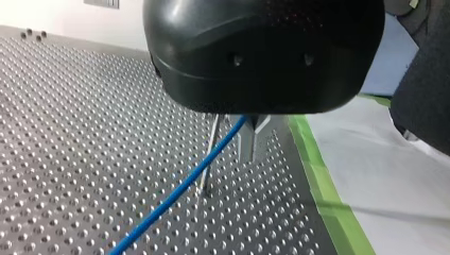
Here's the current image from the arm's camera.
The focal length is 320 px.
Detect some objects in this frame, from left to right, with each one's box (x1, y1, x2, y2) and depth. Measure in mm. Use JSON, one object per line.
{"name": "green tape", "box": [289, 116, 375, 255], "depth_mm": 395}
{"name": "white paper sheet", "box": [308, 98, 450, 255], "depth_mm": 508}
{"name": "green tape", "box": [358, 94, 391, 107], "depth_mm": 859}

